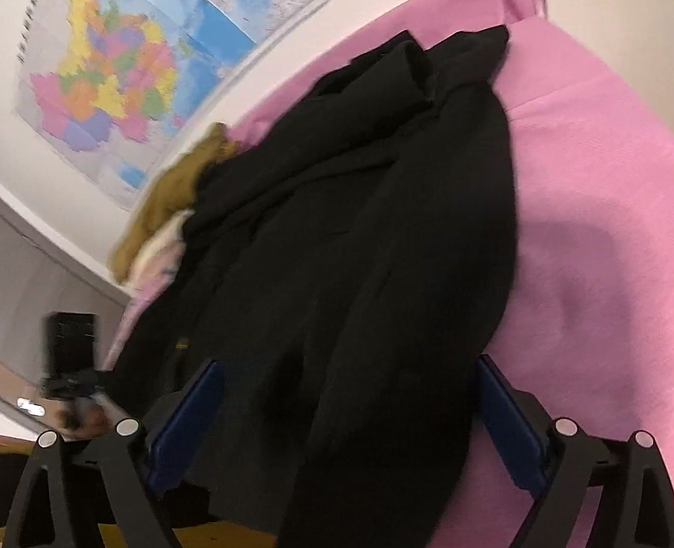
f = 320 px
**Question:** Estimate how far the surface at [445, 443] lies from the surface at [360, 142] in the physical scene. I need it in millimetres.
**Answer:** 212 millimetres

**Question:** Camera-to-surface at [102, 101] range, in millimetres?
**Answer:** 562 millimetres

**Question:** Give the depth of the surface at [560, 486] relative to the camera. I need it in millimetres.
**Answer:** 44 millimetres

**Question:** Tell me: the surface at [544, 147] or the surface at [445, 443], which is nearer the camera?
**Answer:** the surface at [445, 443]

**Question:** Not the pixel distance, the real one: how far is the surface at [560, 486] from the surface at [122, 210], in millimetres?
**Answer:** 1246 millimetres

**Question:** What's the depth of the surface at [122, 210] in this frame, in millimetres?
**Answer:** 949 millimetres

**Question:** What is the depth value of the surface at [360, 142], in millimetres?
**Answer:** 234 millimetres

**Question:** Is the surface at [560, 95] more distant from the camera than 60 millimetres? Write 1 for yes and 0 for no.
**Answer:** 1

